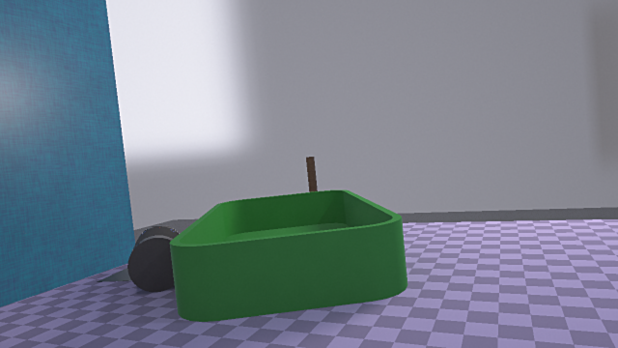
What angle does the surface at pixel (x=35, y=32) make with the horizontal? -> roughly 90 degrees
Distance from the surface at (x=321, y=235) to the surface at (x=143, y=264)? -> roughly 197 millimetres
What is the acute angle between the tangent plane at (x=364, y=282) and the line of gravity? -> roughly 0 degrees
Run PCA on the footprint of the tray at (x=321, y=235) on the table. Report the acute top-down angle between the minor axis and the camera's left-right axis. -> roughly 4 degrees
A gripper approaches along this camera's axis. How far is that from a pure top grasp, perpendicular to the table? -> roughly 87 degrees
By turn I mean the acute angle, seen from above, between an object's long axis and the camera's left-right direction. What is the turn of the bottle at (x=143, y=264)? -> roughly 72 degrees
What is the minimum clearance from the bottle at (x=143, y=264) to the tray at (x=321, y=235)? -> roughly 5 millimetres
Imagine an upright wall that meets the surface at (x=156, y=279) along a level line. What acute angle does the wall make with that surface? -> roughly 0 degrees
